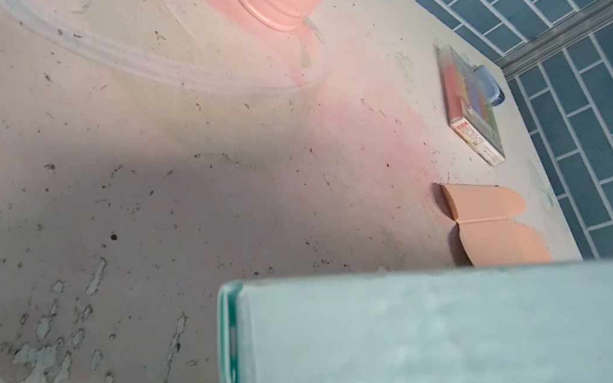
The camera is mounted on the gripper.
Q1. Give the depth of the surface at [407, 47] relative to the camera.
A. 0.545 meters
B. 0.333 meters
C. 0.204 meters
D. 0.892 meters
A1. A. 0.545 meters

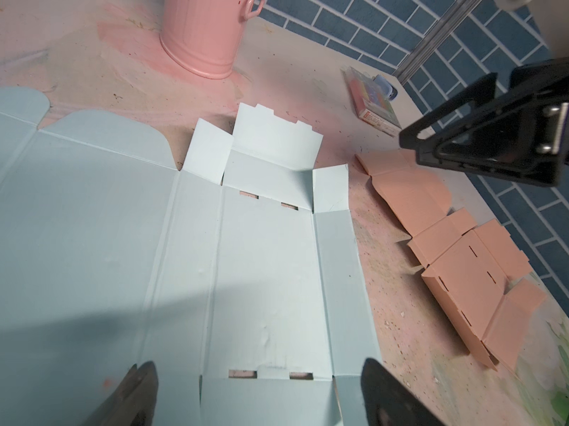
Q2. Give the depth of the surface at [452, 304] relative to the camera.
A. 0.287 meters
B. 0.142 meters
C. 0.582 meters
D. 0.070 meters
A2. A. 0.287 meters

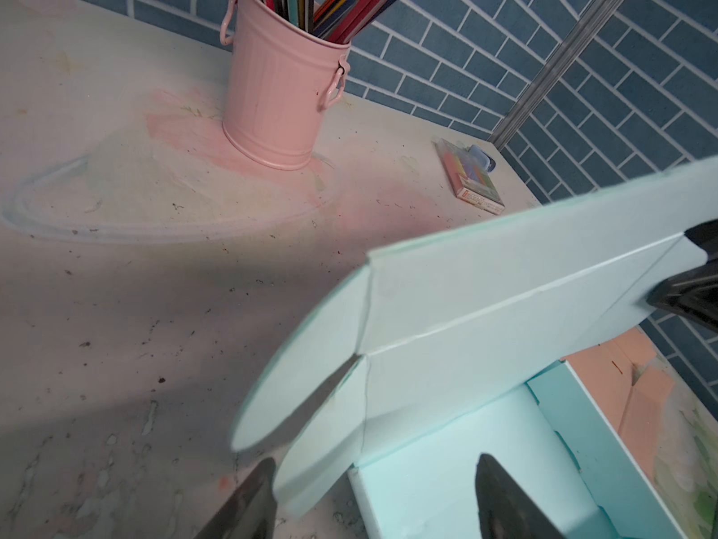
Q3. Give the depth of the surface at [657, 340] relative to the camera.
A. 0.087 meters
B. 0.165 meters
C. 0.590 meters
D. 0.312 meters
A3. C. 0.590 meters

